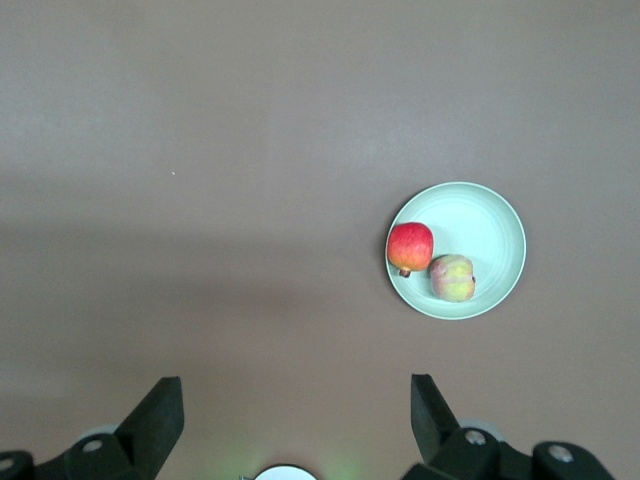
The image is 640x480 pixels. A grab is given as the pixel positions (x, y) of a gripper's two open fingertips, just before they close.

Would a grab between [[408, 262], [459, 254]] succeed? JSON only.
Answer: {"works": false, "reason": "finger_hits_object"}

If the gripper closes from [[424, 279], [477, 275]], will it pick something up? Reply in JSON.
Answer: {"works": true}

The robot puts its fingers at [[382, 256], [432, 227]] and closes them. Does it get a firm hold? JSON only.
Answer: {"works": true}

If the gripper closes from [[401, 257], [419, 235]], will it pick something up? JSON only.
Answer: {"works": false, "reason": "too_narrow"}

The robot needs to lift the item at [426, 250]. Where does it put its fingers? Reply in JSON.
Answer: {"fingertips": [[390, 267], [431, 225]]}

